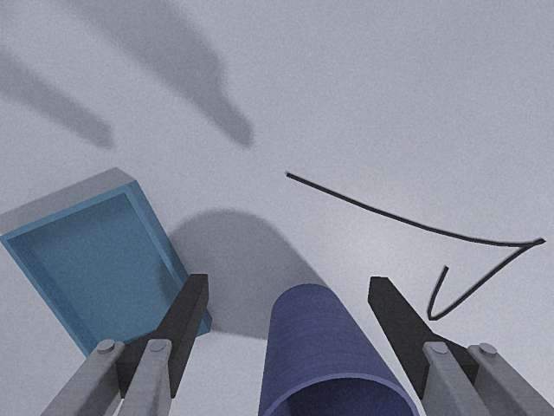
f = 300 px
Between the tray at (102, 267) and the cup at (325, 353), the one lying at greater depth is the tray.
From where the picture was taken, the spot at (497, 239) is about 254 millimetres away.
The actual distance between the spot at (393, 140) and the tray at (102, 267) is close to 242 millimetres.
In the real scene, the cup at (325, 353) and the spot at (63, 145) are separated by 218 millimetres, point to point.
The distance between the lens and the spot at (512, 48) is 211 millimetres.
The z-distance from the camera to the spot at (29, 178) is 215 millimetres.
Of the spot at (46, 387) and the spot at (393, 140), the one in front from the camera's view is the spot at (393, 140).
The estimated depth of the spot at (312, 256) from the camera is 248 millimetres.
